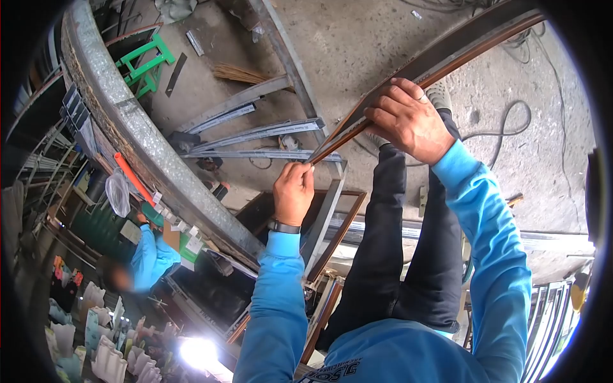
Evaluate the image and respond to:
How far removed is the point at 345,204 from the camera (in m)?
1.457

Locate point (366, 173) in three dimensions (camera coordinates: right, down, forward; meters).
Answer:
(0.379, -0.140, 1.121)

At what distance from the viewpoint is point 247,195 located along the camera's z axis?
83.99 inches

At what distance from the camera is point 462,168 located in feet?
0.693

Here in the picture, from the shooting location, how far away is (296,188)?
383 mm

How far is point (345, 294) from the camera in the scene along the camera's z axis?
1.746ft

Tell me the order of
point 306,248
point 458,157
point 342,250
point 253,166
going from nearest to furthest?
1. point 458,157
2. point 306,248
3. point 253,166
4. point 342,250

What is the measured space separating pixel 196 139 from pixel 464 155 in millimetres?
1765

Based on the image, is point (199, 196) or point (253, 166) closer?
point (199, 196)

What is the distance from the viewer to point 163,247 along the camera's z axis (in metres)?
1.305

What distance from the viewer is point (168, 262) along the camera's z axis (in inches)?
53.94

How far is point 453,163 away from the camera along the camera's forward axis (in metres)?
0.219

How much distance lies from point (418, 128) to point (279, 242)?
328 mm

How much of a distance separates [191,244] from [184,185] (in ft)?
1.199

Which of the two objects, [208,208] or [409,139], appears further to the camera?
[208,208]

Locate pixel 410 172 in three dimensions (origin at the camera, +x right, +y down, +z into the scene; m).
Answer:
(0.609, -0.138, 0.984)

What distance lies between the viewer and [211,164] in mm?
1641

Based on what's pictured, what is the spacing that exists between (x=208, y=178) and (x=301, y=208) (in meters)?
1.972

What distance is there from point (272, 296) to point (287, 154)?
0.771 meters

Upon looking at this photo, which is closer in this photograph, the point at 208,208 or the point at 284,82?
the point at 208,208

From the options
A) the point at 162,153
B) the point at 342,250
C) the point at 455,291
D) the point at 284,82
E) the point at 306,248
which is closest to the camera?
the point at 162,153

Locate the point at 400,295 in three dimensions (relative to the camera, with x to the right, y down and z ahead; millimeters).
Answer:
(248, 251, 410)

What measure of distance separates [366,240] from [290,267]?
297 millimetres
